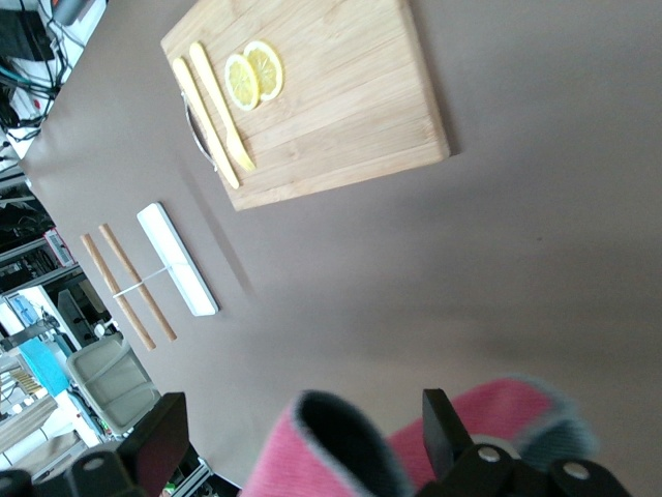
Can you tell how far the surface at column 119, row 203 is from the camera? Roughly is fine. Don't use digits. Eight hundred sixty-five millimetres
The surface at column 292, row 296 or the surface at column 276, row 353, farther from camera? The surface at column 276, row 353
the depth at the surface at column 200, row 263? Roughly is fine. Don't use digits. Seven hundred fifty-two millimetres
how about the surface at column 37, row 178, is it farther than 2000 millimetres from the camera No
